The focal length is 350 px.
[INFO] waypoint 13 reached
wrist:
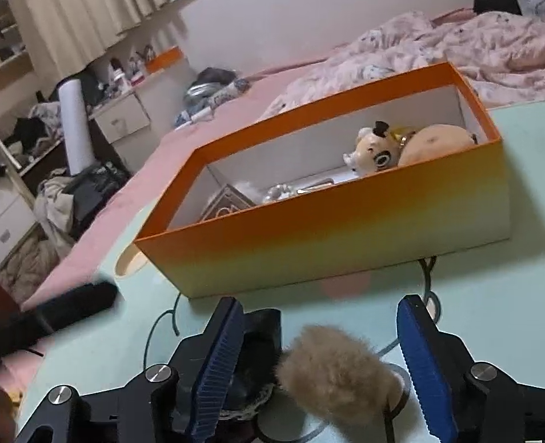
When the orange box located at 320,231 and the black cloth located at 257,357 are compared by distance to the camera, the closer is the black cloth.
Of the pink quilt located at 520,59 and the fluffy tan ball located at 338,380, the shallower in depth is the fluffy tan ball.
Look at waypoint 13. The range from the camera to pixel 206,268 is 243 millimetres.
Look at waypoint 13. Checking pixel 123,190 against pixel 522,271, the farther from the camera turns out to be pixel 123,190.
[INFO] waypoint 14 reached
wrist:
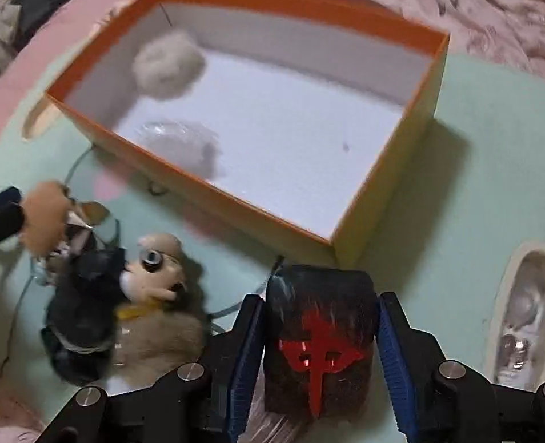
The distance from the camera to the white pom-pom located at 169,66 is 252 millimetres.
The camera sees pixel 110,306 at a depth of 165 millimetres.
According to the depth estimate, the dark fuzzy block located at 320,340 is 101 millimetres from the camera.
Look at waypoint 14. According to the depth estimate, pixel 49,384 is 189 millimetres from the camera.
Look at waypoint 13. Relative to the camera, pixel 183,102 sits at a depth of 1639 millimetres.
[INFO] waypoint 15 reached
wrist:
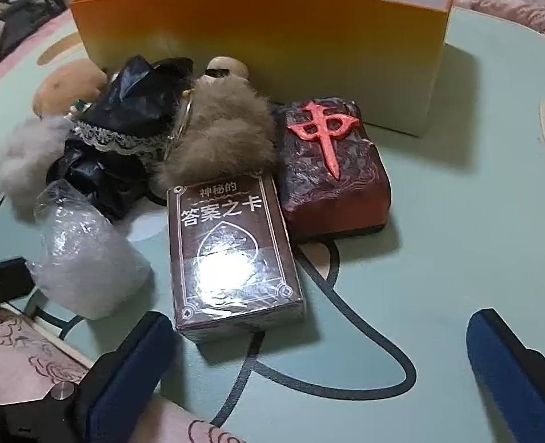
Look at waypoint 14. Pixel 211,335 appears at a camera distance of 179 millimetres.
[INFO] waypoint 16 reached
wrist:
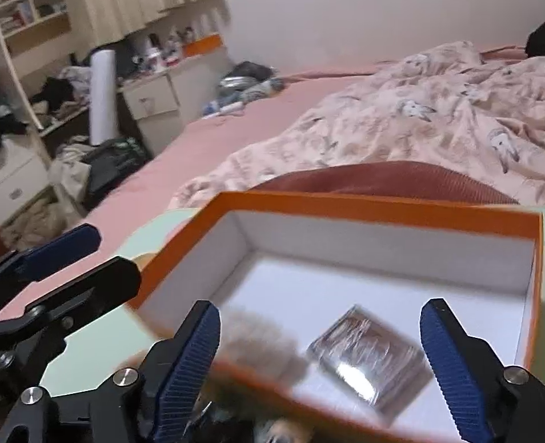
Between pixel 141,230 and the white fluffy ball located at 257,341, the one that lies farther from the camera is pixel 141,230.
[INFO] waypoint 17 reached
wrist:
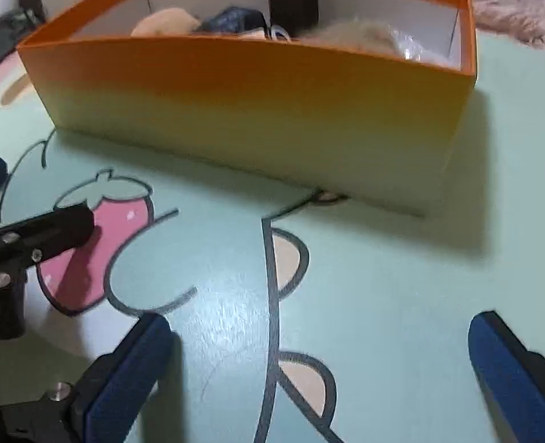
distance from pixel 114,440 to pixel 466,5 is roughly 211 millimetres
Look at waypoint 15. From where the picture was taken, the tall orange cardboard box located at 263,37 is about 151 millimetres away.
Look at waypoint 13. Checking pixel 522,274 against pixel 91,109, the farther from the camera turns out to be pixel 91,109.
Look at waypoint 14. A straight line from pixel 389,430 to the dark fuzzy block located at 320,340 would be 84 millimetres long.
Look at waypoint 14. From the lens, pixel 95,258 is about 171 millimetres away.
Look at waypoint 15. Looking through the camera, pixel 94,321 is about 125 millimetres away.
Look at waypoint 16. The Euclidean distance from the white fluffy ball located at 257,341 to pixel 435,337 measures 168 millimetres.
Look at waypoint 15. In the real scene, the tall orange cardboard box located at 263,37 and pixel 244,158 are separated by 72 millimetres, point to point.
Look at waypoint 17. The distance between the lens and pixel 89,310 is 128 millimetres.
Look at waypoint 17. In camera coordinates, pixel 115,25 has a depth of 221 millimetres.
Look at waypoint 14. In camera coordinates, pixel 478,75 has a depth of 206 millimetres.
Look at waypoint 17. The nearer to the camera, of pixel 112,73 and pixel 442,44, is pixel 112,73.
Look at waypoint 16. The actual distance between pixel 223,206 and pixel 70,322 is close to 192 millimetres.
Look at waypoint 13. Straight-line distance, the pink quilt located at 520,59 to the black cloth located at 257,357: 857 millimetres.
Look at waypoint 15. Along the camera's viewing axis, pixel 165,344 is 106 millimetres out.
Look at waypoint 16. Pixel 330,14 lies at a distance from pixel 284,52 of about 299 millimetres.
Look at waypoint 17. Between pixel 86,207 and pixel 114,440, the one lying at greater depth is pixel 86,207.
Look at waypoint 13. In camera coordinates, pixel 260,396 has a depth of 151 millimetres.
